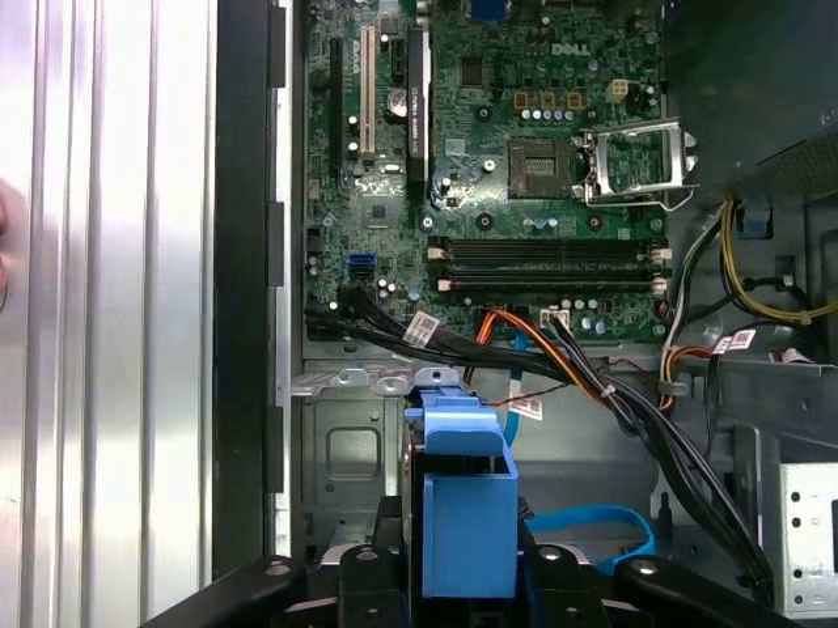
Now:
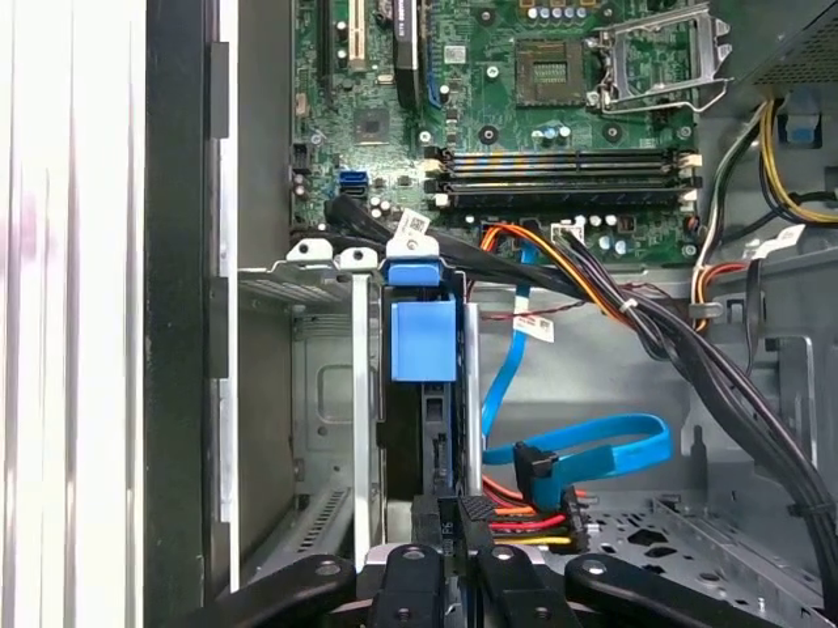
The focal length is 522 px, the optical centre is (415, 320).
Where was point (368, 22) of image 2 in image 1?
[377, 116]
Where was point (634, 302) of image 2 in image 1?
[612, 389]
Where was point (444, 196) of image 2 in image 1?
[446, 283]
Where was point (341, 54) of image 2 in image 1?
[352, 146]
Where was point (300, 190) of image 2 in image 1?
[313, 271]
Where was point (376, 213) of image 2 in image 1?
[383, 294]
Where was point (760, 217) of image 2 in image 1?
[719, 300]
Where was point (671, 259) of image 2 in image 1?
[643, 337]
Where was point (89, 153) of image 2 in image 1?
[109, 224]
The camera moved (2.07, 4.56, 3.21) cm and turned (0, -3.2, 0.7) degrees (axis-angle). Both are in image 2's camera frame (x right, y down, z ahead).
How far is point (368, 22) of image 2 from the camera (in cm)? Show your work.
Match in image 1: (377, 116)
Lens distortion: small
With the camera's turn undone = (377, 116) rotated by (0, 3.2, -0.7) degrees = (404, 117)
Disparity in y = 117 − 22 = 95 px
Pixels from centre = 117 − 320 = -203 px
Depth = (focal length × move down − pixels from centre × move ahead) / disparity = (522 × 4.56 − (-203) × 3.21) / 95 = (2380.32 − (-651.63)) / 95 = 3031.95 / 95 = 31.9 cm
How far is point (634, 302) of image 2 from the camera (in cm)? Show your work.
Match in image 1: (612, 389)
Lens distortion: small
With the camera's turn undone = (612, 389) rotated by (0, 3.2, -0.7) degrees = (647, 388)
Disparity in y = 388 − 302 = 86 px
Pixels from centre = 388 − 320 = 68 px
Depth = (focal length × move down − pixels from centre × move ahead) / disparity = (522 × 4.56 − 68 × 3.21) / 86 = (2380.32 − 218.28) / 86 = 2162.04 / 86 = 25.1 cm
